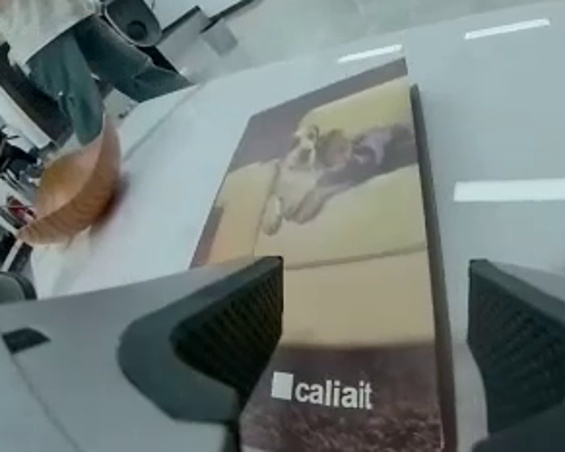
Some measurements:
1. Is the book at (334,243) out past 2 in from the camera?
Yes.
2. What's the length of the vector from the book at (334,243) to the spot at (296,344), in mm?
Approximately 51 mm.
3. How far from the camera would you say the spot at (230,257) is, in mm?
Approximately 162 mm.
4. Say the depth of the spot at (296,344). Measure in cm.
14.2 cm, roughly.
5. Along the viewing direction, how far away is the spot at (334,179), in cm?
Approximately 14.1 cm.
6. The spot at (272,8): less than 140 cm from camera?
No.
